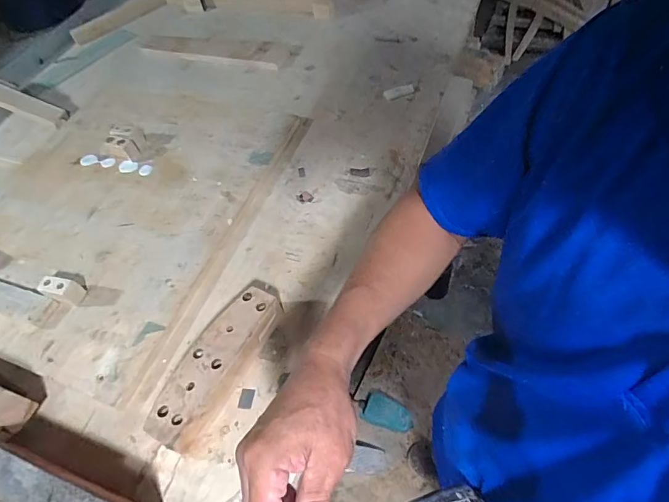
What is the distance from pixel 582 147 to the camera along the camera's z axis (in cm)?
25.1

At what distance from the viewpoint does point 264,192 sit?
0.880 m

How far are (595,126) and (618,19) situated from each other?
6.7 cm

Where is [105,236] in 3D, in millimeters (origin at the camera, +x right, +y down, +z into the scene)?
(-452, -28, 835)

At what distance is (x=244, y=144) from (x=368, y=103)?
0.304 m

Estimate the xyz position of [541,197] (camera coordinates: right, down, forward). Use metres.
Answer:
(0.138, -0.036, 0.282)

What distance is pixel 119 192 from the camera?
89.9cm

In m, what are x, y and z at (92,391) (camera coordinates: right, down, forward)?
(-0.378, 0.220, 0.663)

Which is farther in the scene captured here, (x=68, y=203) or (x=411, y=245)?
(x=68, y=203)

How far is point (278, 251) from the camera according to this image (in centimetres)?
78.7

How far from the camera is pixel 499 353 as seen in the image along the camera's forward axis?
39.3 centimetres

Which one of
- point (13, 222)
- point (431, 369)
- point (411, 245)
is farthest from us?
point (431, 369)

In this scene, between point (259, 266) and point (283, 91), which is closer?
point (259, 266)

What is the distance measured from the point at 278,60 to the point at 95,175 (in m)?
0.558

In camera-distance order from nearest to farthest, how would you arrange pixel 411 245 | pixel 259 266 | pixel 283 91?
pixel 411 245, pixel 259 266, pixel 283 91

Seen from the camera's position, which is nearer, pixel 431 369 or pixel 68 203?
pixel 68 203

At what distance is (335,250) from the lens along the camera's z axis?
2.509 ft

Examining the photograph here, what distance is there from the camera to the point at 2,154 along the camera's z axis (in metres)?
1.100

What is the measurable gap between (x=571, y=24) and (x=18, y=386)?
2.876 meters

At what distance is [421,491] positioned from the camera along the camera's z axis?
123.0cm

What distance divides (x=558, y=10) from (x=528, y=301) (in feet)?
8.786

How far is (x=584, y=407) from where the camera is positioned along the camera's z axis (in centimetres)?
26.1

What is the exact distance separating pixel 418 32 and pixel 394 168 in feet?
1.692
